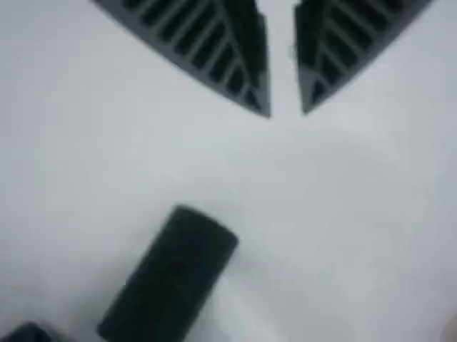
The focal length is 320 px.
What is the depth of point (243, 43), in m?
0.08
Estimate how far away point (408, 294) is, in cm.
18.5
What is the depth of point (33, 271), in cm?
23.1
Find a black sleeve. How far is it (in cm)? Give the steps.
Location: (172, 273)
Opposite edges: (139, 266), (202, 307)
Apparent size = sqrt((202 - 139)**2 + (307 - 266)**2) = 75 px
Real size ~ 4.0 cm
Distance = focal length * real size / apparent size = 320 * 4.0 / 75 = 17.1 cm
